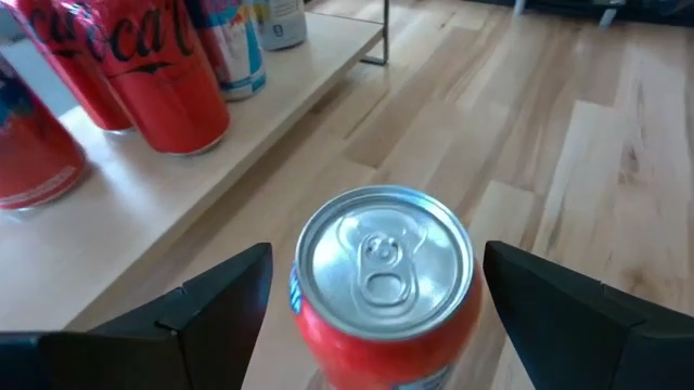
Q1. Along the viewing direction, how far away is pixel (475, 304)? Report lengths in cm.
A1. Approximately 10.5 cm.

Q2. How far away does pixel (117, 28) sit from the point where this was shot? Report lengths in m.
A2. Approximately 0.188 m.

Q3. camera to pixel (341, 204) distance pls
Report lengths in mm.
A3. Approximately 121 mm.

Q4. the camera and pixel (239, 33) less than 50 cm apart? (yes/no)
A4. Yes.

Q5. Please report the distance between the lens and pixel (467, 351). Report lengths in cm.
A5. Approximately 20.3 cm.

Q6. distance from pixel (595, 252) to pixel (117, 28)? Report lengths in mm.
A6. Approximately 325 mm.

